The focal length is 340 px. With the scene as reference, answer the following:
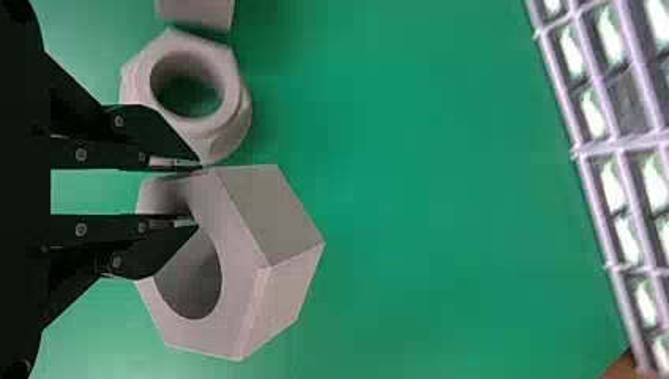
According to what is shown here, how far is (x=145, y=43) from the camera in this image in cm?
28.0

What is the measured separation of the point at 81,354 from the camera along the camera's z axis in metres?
0.25

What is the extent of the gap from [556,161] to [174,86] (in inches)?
17.96

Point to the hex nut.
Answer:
(287, 213)

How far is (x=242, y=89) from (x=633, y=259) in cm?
50.3

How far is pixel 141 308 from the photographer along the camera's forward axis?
27.1cm

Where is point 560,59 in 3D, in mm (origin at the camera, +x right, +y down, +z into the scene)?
(285, -169, 428)

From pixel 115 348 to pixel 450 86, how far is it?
1.342 feet

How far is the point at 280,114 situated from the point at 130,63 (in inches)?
4.87

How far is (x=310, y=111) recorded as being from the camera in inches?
12.84

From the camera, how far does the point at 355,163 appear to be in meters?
0.34

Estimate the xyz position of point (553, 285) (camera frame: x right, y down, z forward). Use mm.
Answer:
(275, 117, 427)

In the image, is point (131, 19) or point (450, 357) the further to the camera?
point (450, 357)

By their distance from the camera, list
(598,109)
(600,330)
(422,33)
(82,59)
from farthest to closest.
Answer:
(600,330) → (598,109) → (422,33) → (82,59)

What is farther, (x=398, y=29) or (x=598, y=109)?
(x=598, y=109)

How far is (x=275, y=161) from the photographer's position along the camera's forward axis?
1.022 feet

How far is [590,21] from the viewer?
1.266 ft

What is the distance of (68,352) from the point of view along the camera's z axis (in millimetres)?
252
